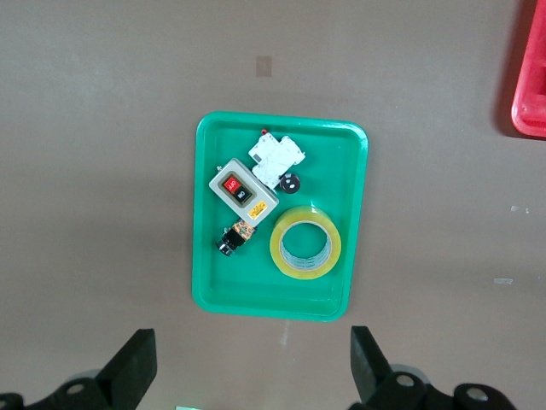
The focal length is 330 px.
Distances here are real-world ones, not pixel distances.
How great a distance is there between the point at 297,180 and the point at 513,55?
375 mm

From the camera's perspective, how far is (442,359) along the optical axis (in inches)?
23.63

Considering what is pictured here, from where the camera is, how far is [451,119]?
1.689ft

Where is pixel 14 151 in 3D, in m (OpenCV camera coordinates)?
(-0.436, -0.095, 0.547)

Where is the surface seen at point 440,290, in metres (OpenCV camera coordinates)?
(0.288, 0.143, 0.574)

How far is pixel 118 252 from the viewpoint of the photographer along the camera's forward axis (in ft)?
1.898

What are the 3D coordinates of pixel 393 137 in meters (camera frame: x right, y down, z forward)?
(0.187, -0.112, 0.524)

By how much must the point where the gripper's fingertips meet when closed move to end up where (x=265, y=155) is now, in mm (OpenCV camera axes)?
(-5, -142, 337)

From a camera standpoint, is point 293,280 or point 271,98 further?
point 293,280

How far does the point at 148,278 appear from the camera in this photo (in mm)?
587

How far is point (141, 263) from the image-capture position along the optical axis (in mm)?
581

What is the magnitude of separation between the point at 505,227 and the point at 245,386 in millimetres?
543

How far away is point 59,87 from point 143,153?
16.6cm

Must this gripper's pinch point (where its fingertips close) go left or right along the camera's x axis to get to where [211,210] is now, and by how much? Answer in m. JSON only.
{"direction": "left", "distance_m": 0.095}

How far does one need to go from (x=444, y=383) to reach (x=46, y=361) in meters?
0.756

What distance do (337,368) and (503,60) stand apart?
58.1 centimetres

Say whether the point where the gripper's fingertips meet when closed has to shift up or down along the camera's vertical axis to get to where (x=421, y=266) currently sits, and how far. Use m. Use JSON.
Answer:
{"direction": "down", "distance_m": 0.038}

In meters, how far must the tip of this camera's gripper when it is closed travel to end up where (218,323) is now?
0.470

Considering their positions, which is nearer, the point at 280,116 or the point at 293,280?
the point at 280,116

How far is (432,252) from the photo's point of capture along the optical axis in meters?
0.561

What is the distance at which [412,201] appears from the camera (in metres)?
0.544

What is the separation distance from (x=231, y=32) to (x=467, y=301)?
0.594 metres

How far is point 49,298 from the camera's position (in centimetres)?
60.1

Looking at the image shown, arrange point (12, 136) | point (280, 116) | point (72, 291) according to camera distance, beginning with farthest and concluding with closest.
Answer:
point (72, 291) → point (12, 136) → point (280, 116)

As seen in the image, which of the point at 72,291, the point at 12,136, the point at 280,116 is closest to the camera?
the point at 280,116

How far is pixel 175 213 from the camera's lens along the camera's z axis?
0.561 m

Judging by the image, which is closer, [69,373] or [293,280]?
[293,280]
